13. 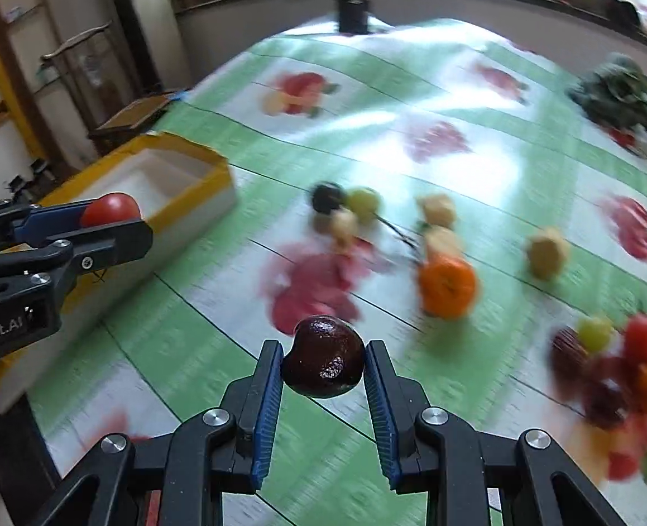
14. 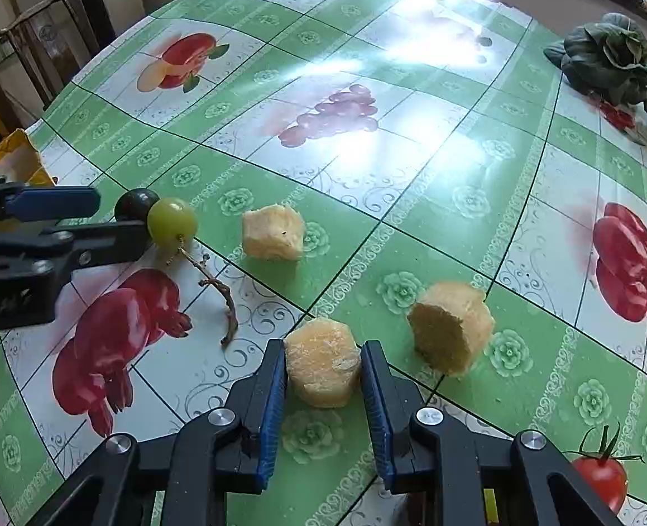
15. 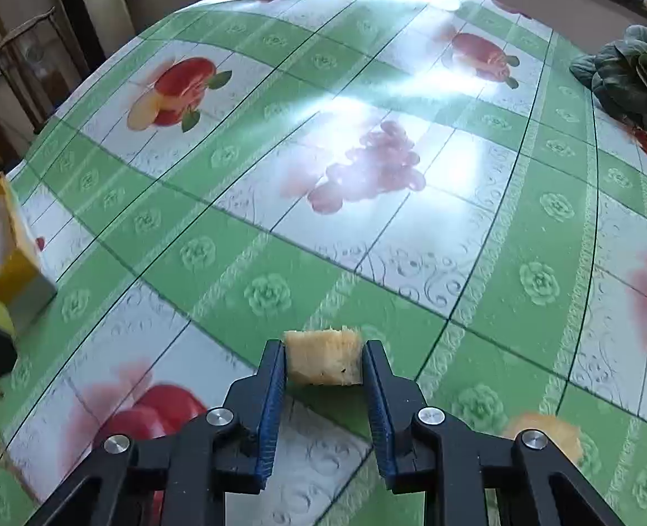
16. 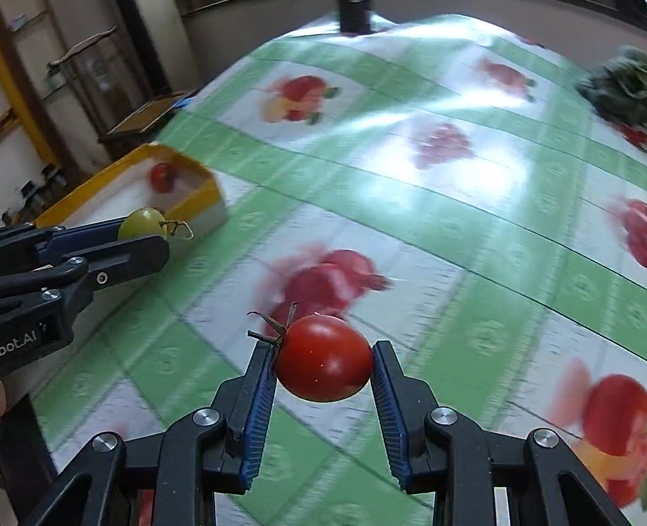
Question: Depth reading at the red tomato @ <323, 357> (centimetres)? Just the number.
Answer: 10.2

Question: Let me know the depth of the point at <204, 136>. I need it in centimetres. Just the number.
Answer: 38.5

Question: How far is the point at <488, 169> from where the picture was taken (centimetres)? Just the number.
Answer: 27.3

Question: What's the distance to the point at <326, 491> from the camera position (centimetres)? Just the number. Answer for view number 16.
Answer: 14.3

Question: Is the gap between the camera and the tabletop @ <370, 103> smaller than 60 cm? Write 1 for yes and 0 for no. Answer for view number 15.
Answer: 1

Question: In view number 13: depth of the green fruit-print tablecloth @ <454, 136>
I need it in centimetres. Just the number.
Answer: 32.1

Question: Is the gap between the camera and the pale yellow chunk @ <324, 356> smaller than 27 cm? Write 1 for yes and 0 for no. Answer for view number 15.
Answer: 1

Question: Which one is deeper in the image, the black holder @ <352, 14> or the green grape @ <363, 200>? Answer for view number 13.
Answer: black holder

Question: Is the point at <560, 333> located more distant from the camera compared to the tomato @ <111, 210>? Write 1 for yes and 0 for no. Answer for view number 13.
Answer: 1

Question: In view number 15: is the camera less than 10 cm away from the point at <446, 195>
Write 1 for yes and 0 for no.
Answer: 0

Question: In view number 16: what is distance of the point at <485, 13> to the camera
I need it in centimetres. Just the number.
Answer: 88.4

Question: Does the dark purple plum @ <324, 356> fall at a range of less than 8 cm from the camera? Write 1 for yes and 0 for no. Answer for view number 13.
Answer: 0

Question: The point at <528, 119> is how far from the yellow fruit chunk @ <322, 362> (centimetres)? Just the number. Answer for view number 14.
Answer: 23.8

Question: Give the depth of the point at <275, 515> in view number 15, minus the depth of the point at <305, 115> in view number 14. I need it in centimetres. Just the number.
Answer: -12.8

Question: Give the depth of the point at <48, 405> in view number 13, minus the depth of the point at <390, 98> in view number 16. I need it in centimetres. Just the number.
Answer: -19.6

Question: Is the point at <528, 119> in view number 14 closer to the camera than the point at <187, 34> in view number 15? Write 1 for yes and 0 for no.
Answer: 1

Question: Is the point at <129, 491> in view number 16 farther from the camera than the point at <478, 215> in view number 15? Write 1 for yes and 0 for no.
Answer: 0

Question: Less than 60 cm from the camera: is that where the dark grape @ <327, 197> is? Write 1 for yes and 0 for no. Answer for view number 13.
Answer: 1

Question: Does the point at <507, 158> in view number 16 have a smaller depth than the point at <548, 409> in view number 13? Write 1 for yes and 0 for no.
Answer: 0

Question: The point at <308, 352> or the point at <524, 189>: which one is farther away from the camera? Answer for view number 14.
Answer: point at <524, 189>

